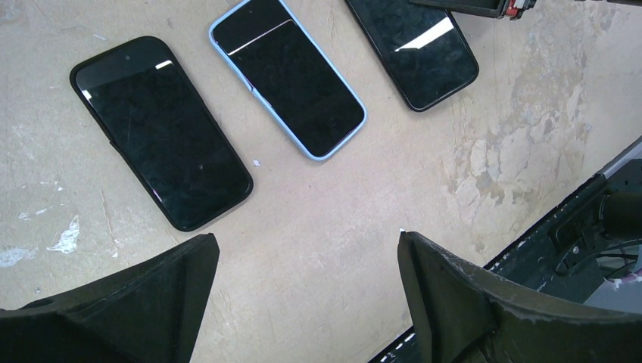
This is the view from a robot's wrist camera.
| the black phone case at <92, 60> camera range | 241 millimetres. |
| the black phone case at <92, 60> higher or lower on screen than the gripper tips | Higher. |
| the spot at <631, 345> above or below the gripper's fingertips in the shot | Below. |
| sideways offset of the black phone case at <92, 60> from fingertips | Left by 167 millimetres. |
